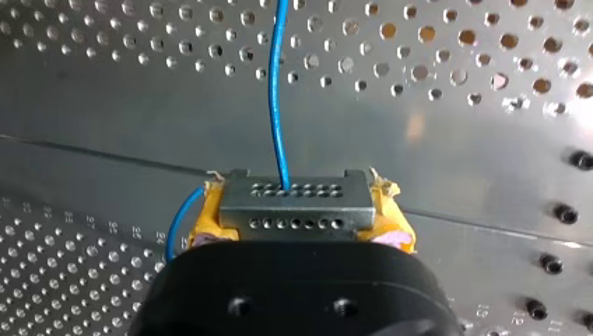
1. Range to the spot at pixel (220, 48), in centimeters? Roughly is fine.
26 centimeters or so.
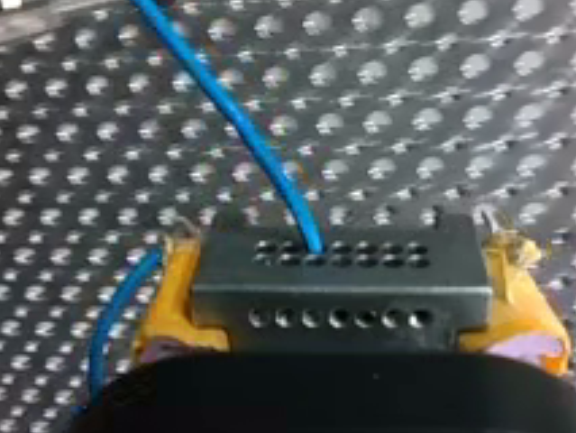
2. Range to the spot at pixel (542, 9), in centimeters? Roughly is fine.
29 centimeters or so.
